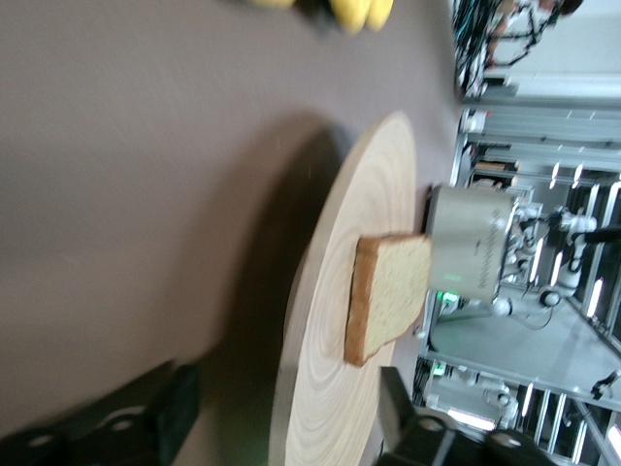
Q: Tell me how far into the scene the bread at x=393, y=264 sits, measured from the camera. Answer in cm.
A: 27.2
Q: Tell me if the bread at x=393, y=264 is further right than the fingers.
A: yes
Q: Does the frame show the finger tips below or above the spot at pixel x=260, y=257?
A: below
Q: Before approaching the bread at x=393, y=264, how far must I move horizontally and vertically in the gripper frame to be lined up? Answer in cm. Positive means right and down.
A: [6.8, -3.3]
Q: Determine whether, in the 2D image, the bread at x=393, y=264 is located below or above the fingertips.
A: above
